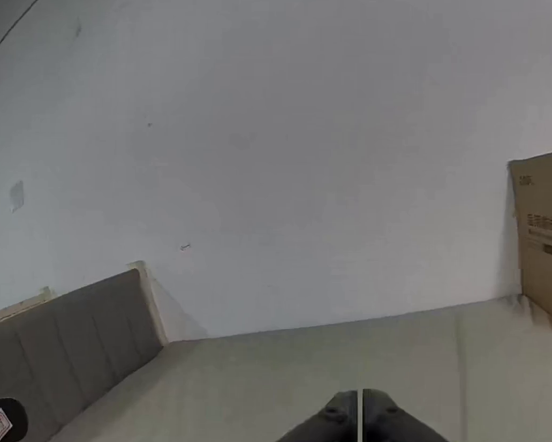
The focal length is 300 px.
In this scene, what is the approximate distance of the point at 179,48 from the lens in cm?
118.9

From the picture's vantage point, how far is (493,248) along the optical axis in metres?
0.875

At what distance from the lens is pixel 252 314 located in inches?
45.78

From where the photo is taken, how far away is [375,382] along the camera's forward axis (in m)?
0.599

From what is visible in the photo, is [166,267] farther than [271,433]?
Yes

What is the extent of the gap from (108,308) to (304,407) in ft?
2.758

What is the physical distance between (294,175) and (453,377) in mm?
814

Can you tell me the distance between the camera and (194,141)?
118.6cm

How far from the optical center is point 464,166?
895 mm

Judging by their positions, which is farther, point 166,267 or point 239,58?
point 166,267

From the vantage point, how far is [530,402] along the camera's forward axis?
34.3 cm

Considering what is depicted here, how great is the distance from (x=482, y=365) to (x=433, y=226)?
0.532 metres

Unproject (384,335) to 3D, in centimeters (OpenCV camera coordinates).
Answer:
(32.6, 35.1, 84.3)

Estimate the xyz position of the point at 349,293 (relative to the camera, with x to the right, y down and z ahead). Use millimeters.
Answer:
(260, 261, 1044)

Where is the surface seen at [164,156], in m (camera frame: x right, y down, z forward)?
(-0.475, -0.273, 1.233)

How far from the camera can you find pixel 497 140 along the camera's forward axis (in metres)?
0.850

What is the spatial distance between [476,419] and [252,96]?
1.184 m

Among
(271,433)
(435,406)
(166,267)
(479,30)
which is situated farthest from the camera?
(166,267)

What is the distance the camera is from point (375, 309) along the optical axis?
101.9cm

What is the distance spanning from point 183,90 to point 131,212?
1.837 ft

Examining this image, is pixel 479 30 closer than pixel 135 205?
Yes

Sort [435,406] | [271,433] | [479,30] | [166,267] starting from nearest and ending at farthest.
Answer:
[435,406]
[271,433]
[479,30]
[166,267]

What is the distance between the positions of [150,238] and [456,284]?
1.254 meters
